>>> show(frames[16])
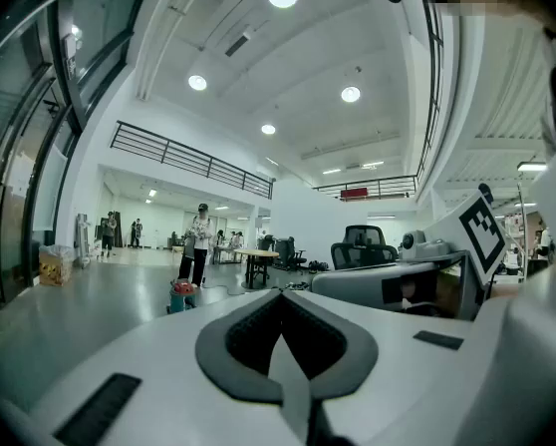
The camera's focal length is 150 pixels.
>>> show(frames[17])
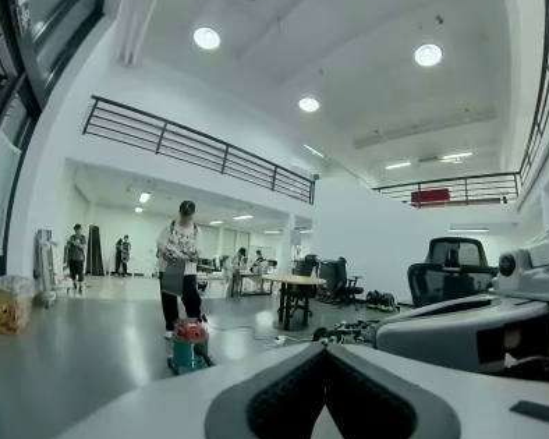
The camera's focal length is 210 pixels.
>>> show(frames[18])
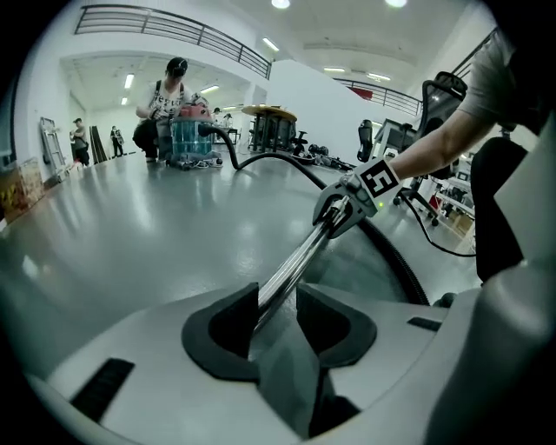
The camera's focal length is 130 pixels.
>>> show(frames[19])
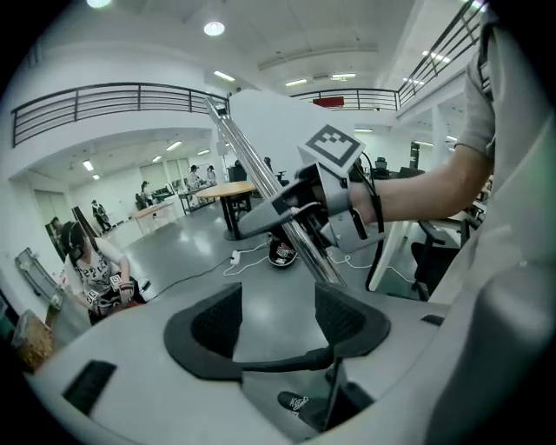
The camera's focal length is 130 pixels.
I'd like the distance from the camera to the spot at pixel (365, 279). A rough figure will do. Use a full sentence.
From the lens, the spot at pixel (365, 279) is about 1.1m away.
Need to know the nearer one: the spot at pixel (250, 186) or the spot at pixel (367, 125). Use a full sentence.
Looking at the spot at pixel (250, 186) and the spot at pixel (367, 125), the camera sits closer to the spot at pixel (250, 186).
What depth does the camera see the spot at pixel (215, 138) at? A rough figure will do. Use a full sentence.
In this image, the depth of the spot at pixel (215, 138) is roughly 3.8m.
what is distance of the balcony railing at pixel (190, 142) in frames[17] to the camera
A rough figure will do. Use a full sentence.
The camera is separated from the balcony railing at pixel (190, 142) in frames[17] by 4.9m.
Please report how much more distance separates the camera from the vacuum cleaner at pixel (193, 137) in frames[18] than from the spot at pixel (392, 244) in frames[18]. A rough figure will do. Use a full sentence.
The distance from the camera to the vacuum cleaner at pixel (193, 137) in frames[18] minus the distance to the spot at pixel (392, 244) in frames[18] comes out to 0.4m.
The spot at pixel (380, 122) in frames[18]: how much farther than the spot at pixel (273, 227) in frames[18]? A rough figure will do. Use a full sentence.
The distance from the camera to the spot at pixel (380, 122) in frames[18] minus the distance to the spot at pixel (273, 227) in frames[18] comes out to 3.8m.
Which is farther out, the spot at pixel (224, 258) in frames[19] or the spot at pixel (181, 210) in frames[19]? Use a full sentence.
Of the pair the spot at pixel (224, 258) in frames[19] and the spot at pixel (181, 210) in frames[19], the one farther out is the spot at pixel (181, 210) in frames[19].
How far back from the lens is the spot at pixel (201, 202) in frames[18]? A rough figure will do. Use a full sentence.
Judging by eye, the spot at pixel (201, 202) in frames[18] is 0.4m from the camera.
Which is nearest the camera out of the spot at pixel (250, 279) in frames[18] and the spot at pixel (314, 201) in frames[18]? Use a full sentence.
Between the spot at pixel (314, 201) in frames[18] and the spot at pixel (250, 279) in frames[18], the nearer to the camera turns out to be the spot at pixel (250, 279) in frames[18].
